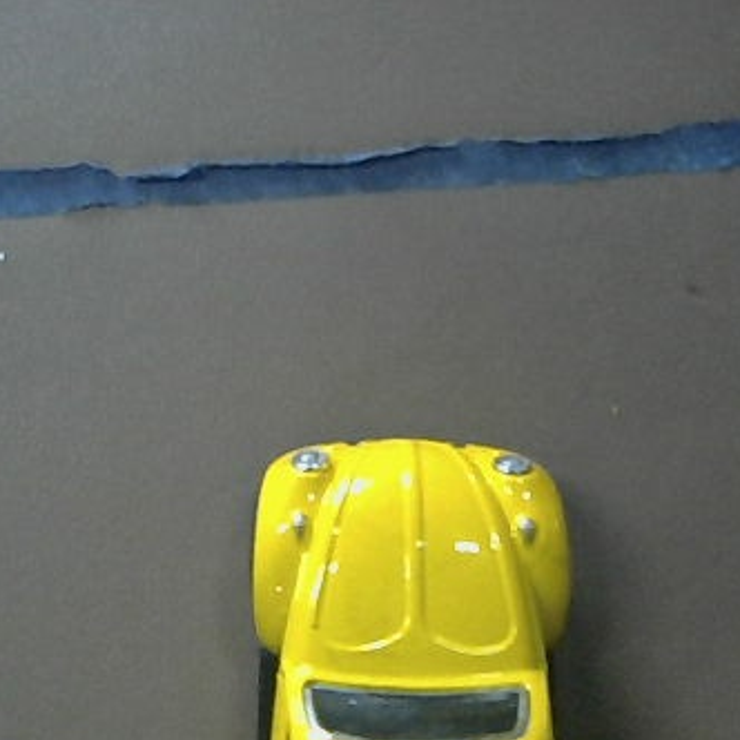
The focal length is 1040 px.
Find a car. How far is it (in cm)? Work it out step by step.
Pixel: (411, 578)
Edges: (255, 615), (560, 633)
Size in pixels = √((560 − 255)² + (633 − 615)²) = 306 px
Physical size ≈ 4.2 cm
Distance = focal length × physical size ÷ size in pixels = 1040 × 4.2 ÷ 306 = 14.3 cm
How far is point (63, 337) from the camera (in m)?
0.18
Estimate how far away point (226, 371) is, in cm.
18.0
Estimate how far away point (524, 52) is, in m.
0.20
